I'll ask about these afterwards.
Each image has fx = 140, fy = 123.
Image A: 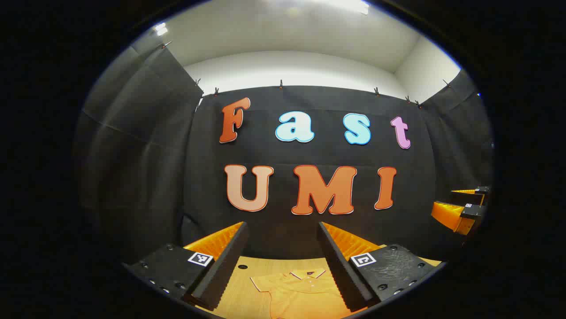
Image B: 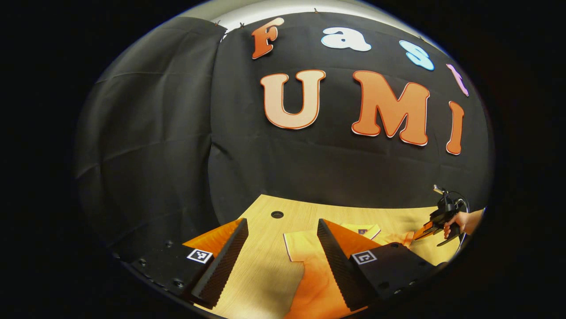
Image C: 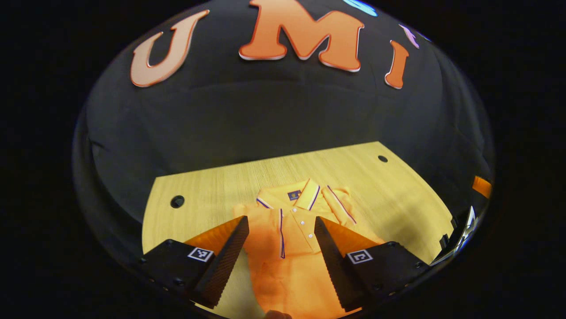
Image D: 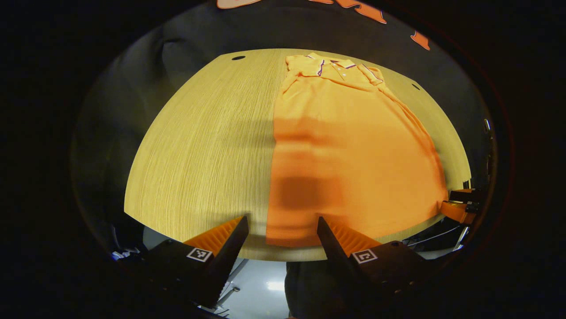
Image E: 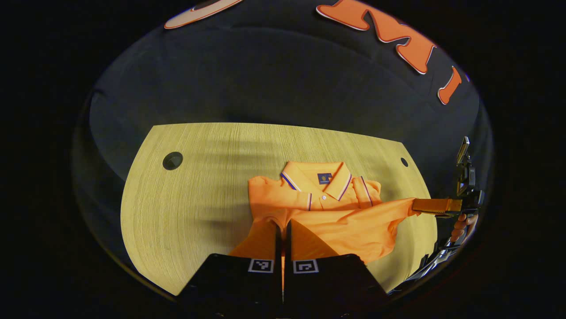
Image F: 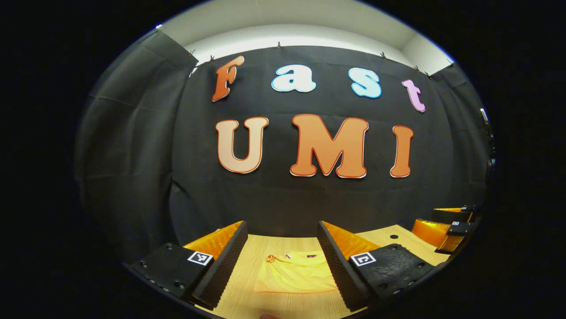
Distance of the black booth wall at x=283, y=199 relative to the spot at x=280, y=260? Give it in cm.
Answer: around 34.0 centimeters
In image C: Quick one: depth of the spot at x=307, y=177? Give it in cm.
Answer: around 48.0 centimeters
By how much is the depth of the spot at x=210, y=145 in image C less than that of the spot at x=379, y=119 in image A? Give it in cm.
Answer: 31.6 centimeters
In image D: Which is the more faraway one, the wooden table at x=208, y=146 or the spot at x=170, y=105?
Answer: the spot at x=170, y=105
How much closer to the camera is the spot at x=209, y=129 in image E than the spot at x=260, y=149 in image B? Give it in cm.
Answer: 33.1 centimeters
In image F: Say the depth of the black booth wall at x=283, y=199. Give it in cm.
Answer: around 67.8 centimeters
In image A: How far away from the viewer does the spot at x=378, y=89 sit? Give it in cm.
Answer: around 84.8 centimeters
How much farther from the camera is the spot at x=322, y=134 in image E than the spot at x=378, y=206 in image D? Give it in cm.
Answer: 27.8 centimeters
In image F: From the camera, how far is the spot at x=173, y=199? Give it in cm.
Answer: around 67.6 centimeters
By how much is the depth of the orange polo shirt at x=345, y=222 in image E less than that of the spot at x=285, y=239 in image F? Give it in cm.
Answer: 44.8 centimeters
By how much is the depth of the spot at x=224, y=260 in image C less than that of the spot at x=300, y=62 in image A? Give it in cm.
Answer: 98.0 centimeters
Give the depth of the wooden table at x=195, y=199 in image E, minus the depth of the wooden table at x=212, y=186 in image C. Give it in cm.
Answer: -19.9 centimeters
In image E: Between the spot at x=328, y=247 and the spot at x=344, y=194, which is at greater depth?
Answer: the spot at x=344, y=194
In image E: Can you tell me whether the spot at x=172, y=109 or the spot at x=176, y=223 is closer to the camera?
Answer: the spot at x=176, y=223
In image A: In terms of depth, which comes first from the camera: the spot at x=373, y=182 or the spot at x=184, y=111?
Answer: the spot at x=373, y=182
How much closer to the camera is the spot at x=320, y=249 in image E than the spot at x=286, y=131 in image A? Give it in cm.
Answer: 73.0 centimeters
